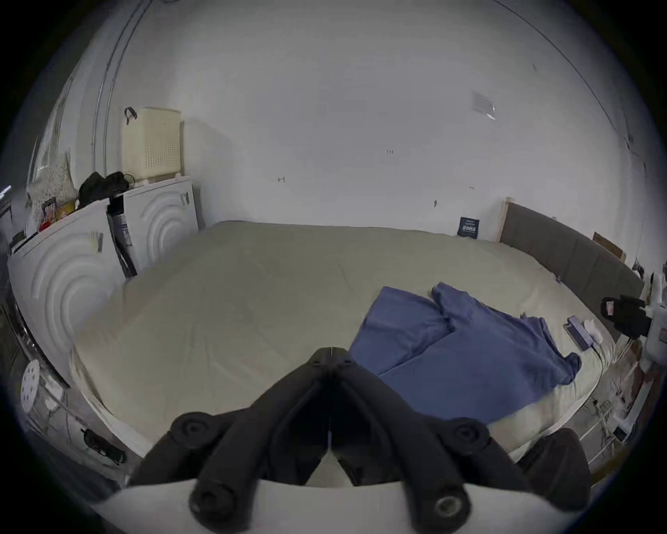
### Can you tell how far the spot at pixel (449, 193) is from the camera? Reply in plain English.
The spot at pixel (449, 193) lies at roughly 107.6 cm from the camera.

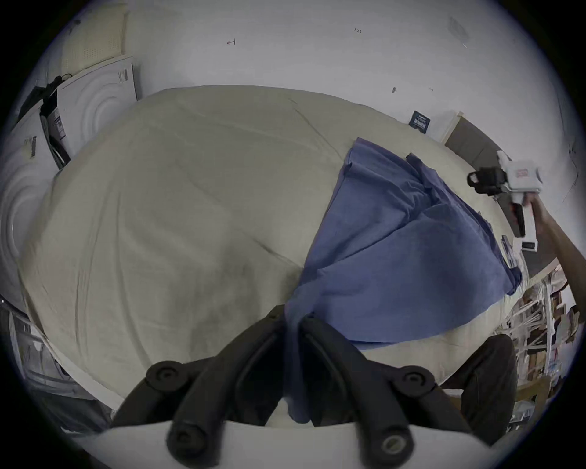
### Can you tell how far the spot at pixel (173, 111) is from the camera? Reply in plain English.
The spot at pixel (173, 111) lies at roughly 34.2 cm from the camera.

